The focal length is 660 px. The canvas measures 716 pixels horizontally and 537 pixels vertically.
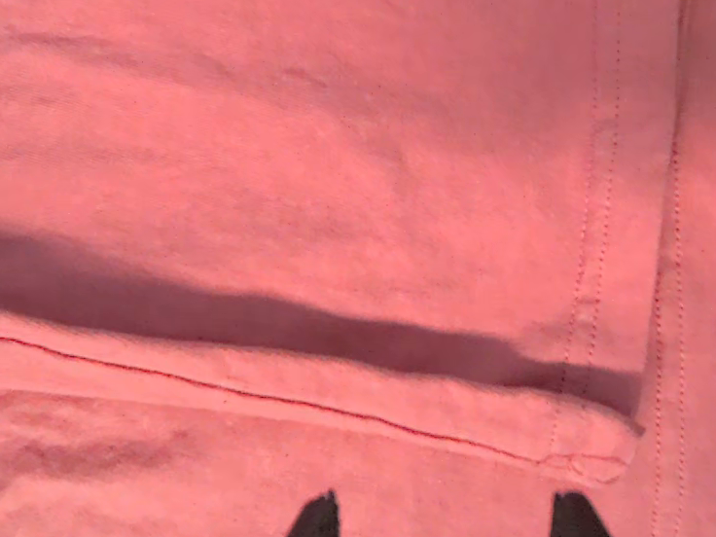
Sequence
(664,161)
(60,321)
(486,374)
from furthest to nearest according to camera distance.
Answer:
(60,321) → (486,374) → (664,161)

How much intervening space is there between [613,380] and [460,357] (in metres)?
0.042

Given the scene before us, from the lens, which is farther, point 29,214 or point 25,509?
point 25,509

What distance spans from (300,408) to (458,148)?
0.273ft

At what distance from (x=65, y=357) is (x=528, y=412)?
0.138 meters

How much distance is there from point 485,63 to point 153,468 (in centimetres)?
14.9

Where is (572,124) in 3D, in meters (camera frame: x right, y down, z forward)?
(0.058, -0.036, 0.167)

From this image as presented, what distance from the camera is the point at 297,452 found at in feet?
0.666

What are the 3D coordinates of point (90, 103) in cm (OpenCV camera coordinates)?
(-7.6, -4.6, 19.4)

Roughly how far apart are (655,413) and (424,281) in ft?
0.238

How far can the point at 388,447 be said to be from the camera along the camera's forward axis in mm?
197

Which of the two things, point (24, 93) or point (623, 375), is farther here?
point (24, 93)

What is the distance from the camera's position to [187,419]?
20.8 cm

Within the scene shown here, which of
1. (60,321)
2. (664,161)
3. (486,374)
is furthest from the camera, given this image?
(60,321)

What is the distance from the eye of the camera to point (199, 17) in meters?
0.182

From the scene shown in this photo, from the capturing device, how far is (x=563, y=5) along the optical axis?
162mm

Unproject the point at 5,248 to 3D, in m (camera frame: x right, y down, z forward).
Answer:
(-0.103, -0.007, 0.208)

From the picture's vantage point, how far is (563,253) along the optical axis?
174mm

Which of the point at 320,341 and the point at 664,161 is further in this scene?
the point at 320,341

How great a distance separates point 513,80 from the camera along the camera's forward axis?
168 millimetres

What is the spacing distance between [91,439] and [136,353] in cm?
3.0

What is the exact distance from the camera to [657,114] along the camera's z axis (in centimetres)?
16.3

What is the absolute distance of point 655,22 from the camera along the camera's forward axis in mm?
158
